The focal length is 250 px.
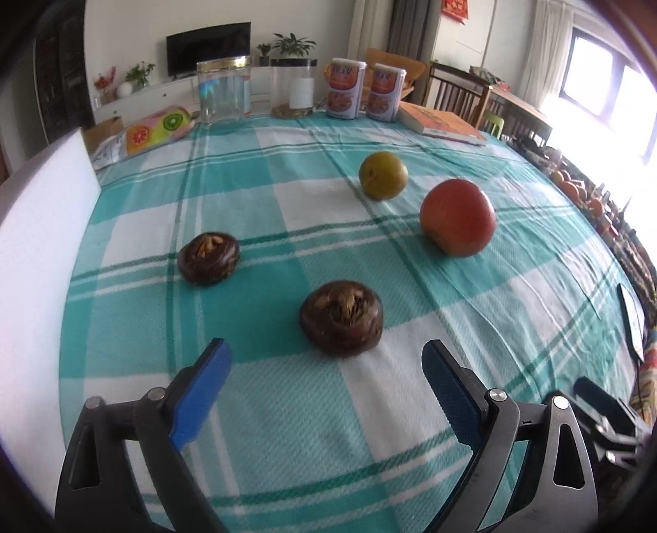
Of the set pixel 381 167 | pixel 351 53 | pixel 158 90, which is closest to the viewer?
pixel 381 167

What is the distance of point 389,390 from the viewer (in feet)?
0.430

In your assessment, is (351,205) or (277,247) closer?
(277,247)

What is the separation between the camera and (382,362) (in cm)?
14.2

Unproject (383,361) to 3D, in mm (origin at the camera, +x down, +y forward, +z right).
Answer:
(54, 142, 35)

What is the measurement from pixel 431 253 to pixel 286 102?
366mm

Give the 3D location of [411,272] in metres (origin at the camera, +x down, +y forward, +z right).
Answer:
(0.001, 0.188, 0.066)

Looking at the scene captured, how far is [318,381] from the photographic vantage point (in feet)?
0.434

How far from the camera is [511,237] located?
0.798 feet

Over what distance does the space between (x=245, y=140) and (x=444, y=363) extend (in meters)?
0.360

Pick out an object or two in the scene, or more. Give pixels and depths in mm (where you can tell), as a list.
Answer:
- red apple (457,217): 171 mm
- book (441,123): 432 mm
- white board (37,230)
- fruit-print packet (158,127): 290 mm
- green-yellow fruit (382,175): 222 mm

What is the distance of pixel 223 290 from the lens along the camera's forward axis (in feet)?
0.534

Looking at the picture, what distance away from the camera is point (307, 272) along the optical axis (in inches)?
7.05

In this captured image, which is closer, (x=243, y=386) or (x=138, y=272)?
(x=243, y=386)

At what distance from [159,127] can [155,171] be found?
112 millimetres

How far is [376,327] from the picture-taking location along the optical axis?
0.137 metres

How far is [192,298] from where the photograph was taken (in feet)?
0.513

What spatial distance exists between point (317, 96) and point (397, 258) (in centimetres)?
37.1
